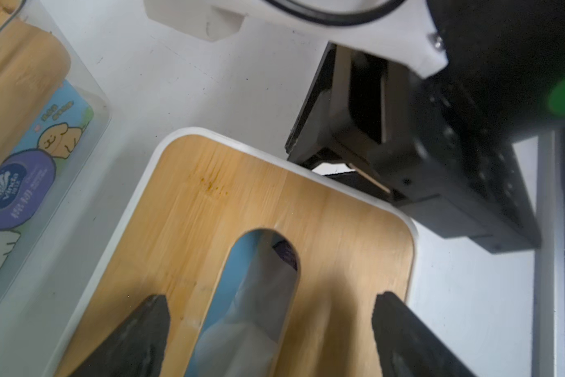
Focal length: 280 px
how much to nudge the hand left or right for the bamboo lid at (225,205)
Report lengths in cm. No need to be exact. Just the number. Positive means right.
-2
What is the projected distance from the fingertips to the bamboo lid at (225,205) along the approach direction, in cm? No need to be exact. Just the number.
3
